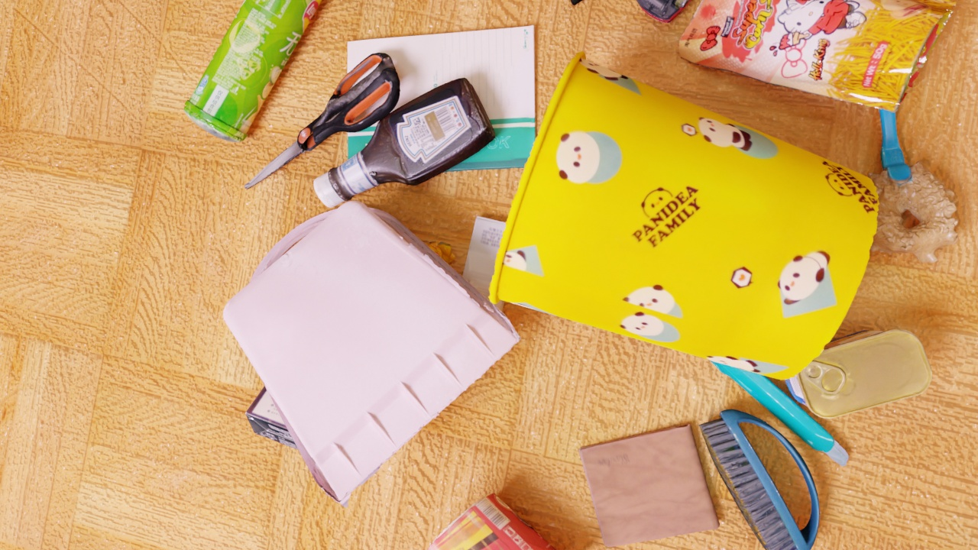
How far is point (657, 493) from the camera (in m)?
0.68
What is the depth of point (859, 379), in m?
0.60
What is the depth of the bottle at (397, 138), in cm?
73.2
